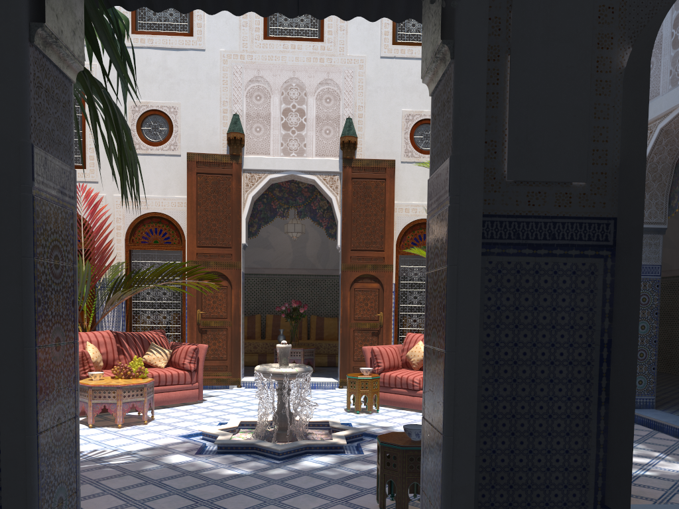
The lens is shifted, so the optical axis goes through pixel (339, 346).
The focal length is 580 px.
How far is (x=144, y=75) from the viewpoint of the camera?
6.17m

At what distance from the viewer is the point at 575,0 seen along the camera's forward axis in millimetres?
1793

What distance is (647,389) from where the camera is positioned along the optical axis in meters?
4.86

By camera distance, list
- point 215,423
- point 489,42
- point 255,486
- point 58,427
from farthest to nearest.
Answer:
point 215,423 > point 255,486 > point 489,42 > point 58,427

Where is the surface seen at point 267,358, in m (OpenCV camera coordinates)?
(-1.00, 0.18, 8.04)

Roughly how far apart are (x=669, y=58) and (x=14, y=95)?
4578 mm

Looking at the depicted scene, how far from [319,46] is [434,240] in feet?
17.8

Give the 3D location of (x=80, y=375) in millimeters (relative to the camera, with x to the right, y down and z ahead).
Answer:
(-2051, 232, 4601)

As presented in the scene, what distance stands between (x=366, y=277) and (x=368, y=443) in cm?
286

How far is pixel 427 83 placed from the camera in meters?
1.77

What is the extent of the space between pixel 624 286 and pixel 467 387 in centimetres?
66

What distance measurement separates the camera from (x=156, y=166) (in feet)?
20.5

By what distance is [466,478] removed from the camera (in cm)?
158

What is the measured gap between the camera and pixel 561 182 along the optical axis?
72.2 inches

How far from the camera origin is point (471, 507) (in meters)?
1.59

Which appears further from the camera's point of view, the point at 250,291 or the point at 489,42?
the point at 250,291

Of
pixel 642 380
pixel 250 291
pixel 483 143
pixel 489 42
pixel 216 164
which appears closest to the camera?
pixel 483 143

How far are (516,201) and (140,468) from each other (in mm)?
2409

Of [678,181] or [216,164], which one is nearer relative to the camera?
[678,181]

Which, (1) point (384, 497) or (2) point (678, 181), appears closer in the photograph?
(1) point (384, 497)

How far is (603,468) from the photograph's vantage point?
190cm

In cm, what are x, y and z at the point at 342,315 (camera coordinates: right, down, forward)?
(3, -34, 638)

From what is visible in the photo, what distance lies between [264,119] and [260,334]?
3.21 metres
